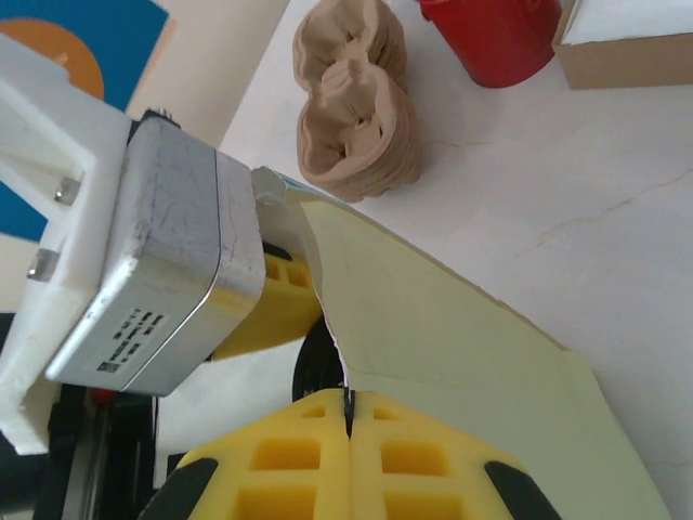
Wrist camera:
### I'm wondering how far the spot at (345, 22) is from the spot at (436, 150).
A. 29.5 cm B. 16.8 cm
B.

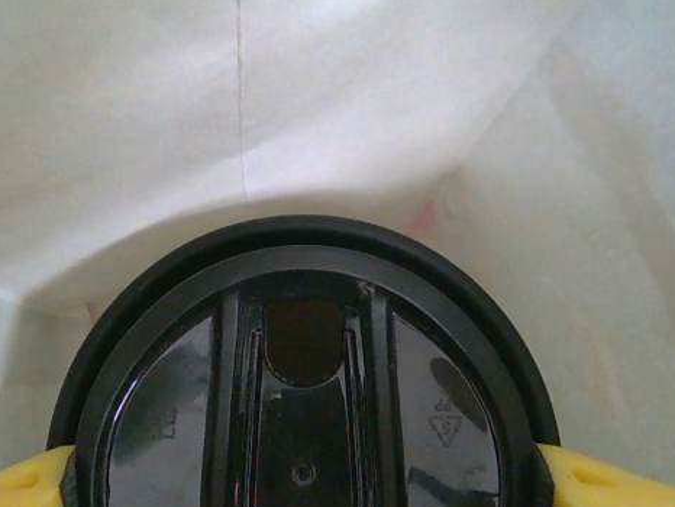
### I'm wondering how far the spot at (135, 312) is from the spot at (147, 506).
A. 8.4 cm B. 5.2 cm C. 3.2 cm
C.

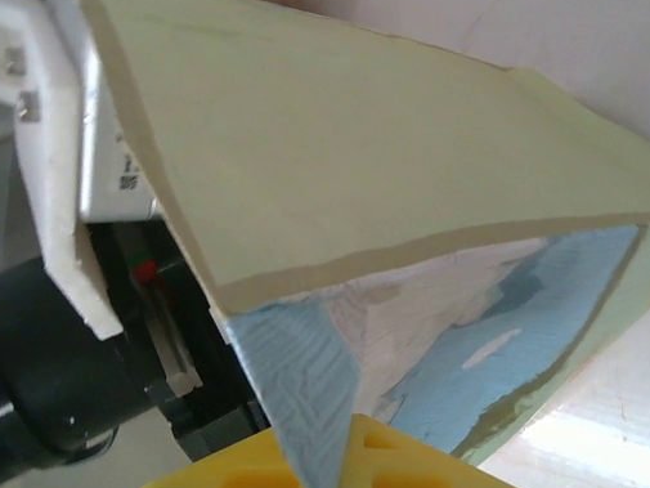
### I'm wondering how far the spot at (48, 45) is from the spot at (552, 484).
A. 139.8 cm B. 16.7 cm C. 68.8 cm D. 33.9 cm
D.

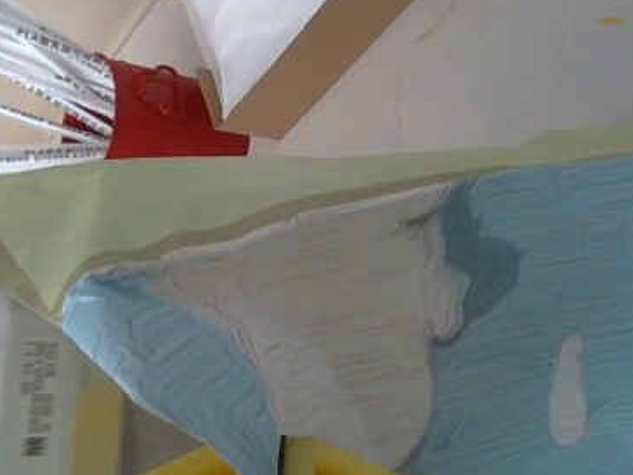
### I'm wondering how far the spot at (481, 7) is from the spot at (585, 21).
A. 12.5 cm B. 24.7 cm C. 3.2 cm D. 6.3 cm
D.

